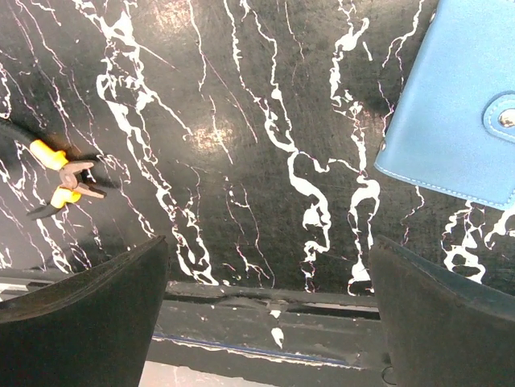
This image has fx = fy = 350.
TCP lateral offset to the card holder at column 512, row 56 ... right by 4.6 inches
jaw tips to the card holder at column 512, row 56 forward along the gripper's axis ... 2.9 inches
